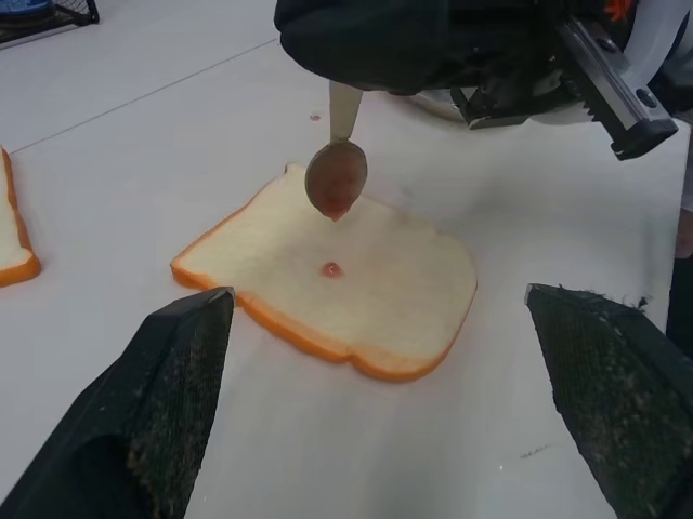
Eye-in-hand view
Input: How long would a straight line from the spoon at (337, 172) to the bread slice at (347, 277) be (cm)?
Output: 6.2
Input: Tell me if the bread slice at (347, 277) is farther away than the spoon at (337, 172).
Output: Yes
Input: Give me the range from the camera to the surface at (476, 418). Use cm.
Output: 18.7
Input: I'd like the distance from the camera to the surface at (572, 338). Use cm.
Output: 8.4
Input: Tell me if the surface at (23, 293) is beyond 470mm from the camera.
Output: No
